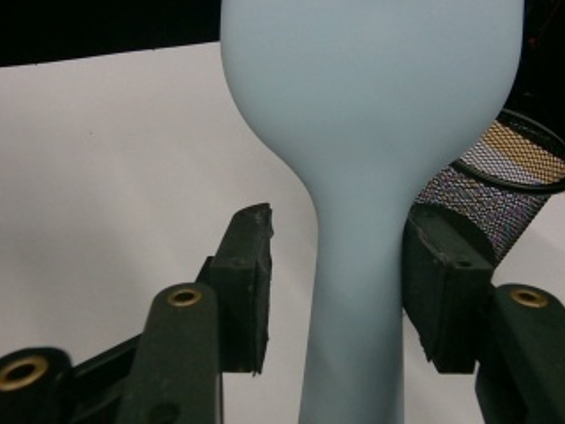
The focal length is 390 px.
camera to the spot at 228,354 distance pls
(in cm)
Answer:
7.8 centimetres
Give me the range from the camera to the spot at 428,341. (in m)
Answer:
0.076 metres
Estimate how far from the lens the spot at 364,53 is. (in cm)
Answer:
7.8 centimetres
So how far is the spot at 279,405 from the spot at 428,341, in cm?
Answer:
14.6 centimetres
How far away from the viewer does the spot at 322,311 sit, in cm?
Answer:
9.2 centimetres
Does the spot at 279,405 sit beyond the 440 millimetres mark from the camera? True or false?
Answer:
false
